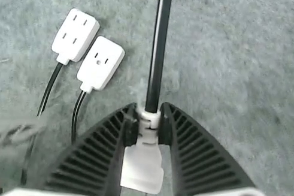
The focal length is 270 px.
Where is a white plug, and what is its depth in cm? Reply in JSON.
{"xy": [142, 165], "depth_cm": 12.6}
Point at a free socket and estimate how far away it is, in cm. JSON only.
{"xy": [101, 64], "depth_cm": 27.4}
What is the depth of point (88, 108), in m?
0.286
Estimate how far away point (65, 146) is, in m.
0.281
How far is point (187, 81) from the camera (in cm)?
28.9
